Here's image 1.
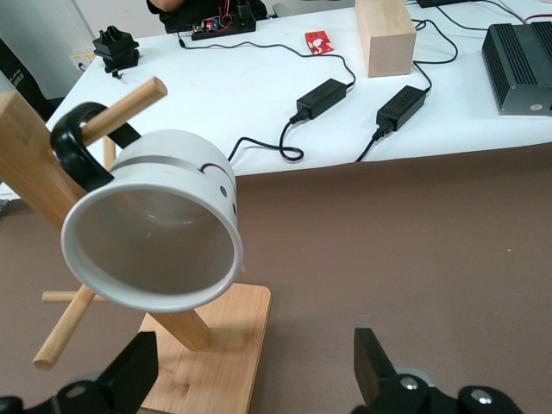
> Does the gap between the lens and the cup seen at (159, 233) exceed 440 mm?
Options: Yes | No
No
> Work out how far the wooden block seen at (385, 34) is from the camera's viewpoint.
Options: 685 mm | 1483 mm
685 mm
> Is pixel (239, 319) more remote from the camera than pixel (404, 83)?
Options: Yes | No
No
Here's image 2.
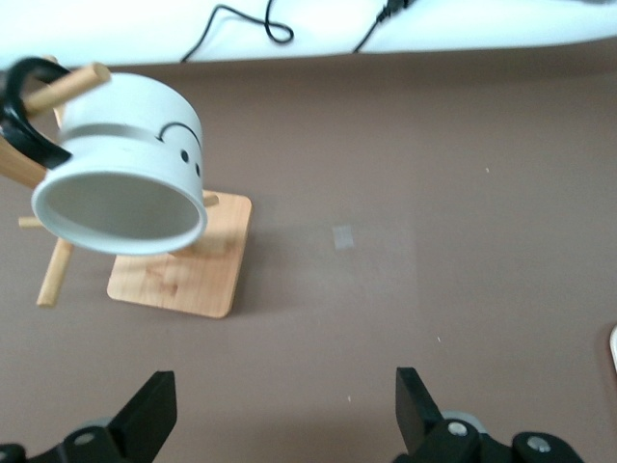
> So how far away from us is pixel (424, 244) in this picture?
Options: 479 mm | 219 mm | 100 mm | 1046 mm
479 mm
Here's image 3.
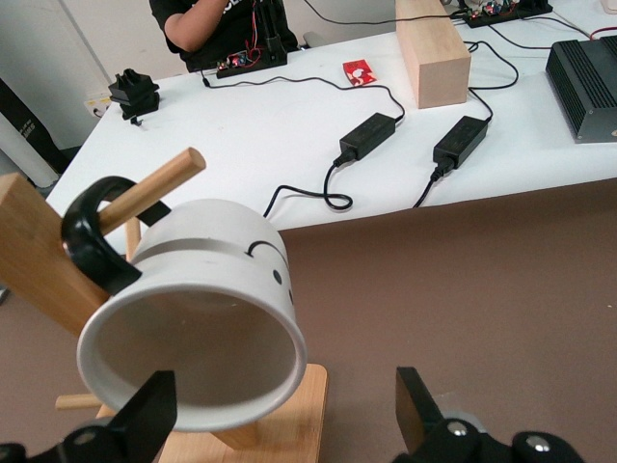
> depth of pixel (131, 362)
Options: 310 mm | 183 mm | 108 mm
183 mm
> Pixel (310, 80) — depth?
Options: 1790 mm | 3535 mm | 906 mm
906 mm
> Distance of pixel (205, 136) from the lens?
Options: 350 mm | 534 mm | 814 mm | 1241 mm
814 mm
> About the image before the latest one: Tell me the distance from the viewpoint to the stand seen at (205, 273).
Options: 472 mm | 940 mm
472 mm
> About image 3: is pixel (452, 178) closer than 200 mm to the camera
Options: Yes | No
No
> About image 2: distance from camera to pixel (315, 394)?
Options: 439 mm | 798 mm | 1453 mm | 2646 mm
439 mm
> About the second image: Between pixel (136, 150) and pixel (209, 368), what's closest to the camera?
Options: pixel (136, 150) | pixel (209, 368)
pixel (136, 150)
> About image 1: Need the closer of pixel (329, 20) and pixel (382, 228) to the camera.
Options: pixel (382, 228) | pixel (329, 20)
pixel (382, 228)
